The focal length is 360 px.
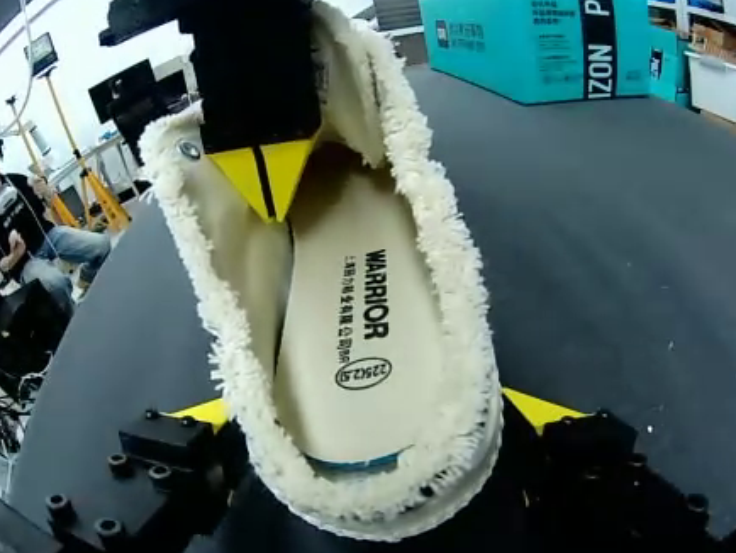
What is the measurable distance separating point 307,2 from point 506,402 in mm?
145

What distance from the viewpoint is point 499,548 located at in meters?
0.074

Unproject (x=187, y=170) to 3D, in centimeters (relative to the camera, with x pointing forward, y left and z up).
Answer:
(11.4, 6.6, 3.8)

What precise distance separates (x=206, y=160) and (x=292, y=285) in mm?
61

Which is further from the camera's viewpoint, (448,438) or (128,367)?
(128,367)

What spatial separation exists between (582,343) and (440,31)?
1.807 feet

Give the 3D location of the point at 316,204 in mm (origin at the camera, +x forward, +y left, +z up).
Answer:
(158, 23, 32)

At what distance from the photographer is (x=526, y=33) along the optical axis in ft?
0.920

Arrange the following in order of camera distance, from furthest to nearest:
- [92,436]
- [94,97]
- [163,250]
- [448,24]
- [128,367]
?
[94,97] → [448,24] → [163,250] → [128,367] → [92,436]

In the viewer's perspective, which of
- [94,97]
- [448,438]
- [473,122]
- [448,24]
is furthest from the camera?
[94,97]

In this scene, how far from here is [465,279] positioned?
79mm

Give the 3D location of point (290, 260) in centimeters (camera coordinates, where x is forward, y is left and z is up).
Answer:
(14.5, 3.2, 0.6)

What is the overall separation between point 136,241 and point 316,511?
0.984 feet

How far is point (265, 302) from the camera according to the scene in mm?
119

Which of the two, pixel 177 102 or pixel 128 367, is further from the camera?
pixel 177 102

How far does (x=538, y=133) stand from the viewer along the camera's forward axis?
0.894ft

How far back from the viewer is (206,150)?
12.2cm

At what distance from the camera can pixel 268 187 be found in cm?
13.7

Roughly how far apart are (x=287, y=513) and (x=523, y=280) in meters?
0.133

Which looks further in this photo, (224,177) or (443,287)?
(224,177)

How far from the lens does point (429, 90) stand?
445 millimetres

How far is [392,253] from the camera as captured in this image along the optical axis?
12.6 cm

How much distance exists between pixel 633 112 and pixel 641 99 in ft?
0.298
